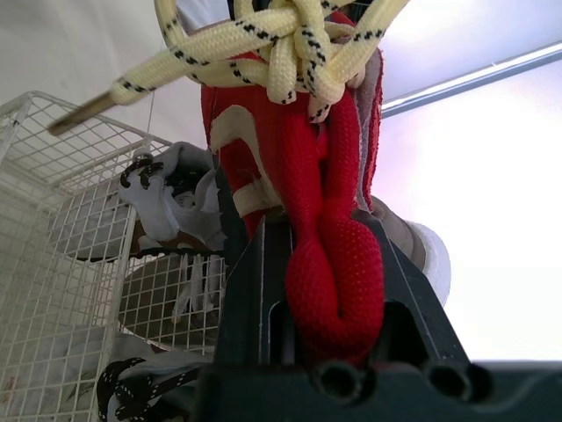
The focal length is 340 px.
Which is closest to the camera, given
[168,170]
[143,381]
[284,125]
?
[284,125]

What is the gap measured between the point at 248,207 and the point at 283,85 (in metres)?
0.042

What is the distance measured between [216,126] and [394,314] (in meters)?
0.075

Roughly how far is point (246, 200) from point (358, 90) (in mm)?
42

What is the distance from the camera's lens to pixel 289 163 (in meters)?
0.069

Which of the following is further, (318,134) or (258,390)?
(318,134)

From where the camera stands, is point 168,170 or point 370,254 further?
point 168,170

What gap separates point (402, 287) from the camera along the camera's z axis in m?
0.063

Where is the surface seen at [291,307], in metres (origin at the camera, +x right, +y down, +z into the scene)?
(0.002, 0.017, 0.059)

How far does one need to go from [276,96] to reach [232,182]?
4.4 cm

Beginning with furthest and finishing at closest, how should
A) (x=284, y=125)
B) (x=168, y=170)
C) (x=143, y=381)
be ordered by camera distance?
(x=168, y=170) > (x=143, y=381) > (x=284, y=125)

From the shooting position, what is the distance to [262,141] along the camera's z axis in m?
0.076

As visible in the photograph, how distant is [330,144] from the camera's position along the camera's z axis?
71 mm

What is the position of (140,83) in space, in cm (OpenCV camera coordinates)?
(-2.6, -2.3, 6.3)

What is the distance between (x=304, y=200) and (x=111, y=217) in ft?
0.658

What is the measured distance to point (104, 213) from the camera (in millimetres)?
236

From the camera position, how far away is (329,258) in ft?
0.202

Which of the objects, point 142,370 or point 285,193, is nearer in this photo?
point 285,193

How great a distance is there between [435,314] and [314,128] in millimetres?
41

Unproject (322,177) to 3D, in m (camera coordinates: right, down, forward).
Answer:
(0.009, -0.006, 0.071)

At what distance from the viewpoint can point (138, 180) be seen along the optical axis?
8.37 inches

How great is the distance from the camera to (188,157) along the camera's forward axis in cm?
22.4

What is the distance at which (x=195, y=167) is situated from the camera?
8.77 inches
